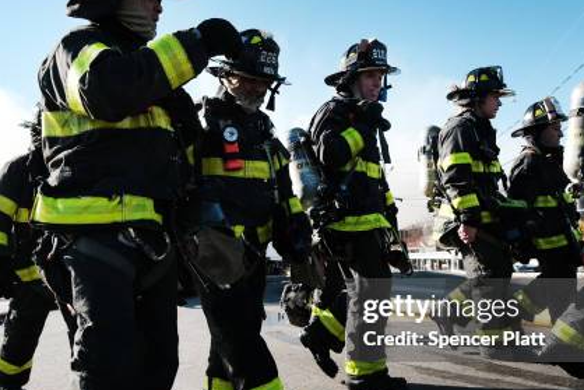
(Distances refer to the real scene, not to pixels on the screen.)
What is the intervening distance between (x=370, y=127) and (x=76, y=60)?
2704mm

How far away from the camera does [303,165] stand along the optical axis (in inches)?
181

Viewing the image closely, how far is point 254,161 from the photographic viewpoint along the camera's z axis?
3.61 m

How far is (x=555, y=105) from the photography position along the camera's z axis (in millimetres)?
6343

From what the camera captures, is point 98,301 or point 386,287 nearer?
point 98,301

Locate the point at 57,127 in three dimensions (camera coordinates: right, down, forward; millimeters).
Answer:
(-878, -251, 2364)

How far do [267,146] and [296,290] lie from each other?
145 centimetres

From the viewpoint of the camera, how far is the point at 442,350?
6159 mm

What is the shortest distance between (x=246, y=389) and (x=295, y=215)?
3.85 ft

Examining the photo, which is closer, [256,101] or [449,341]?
[256,101]

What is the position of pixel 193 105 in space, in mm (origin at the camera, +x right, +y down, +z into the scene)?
(-446, -403, 2874)

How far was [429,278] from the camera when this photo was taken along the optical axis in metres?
17.9

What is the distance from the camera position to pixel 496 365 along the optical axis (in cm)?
526

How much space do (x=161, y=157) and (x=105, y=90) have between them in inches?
17.0

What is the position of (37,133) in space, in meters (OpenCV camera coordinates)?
(-1.54, -0.37, 3.80)

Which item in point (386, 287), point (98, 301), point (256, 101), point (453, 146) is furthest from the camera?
point (453, 146)

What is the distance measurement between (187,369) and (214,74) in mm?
2577

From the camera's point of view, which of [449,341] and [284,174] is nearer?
[284,174]

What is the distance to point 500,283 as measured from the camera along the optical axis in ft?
18.5

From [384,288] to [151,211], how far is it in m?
2.46

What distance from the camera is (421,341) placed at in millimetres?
6541

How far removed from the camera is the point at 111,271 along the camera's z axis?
7.38ft

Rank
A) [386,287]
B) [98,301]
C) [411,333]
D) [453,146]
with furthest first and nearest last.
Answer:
[411,333]
[453,146]
[386,287]
[98,301]
